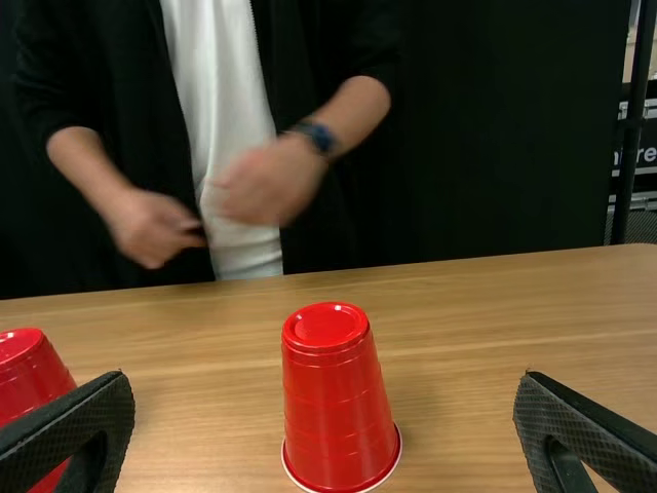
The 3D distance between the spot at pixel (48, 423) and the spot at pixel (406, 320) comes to 44.4cm.
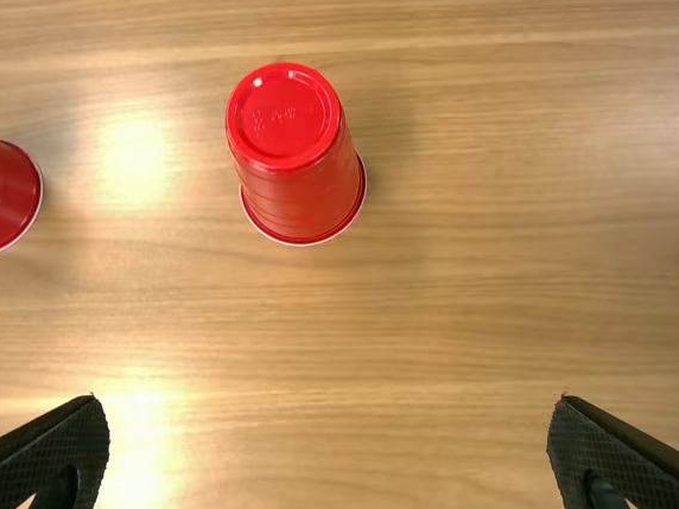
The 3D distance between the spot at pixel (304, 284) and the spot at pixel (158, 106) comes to 18.8cm.
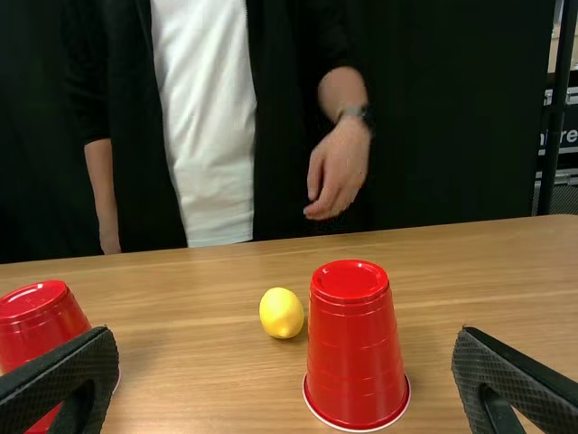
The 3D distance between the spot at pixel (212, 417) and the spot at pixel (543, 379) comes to 30.3cm.
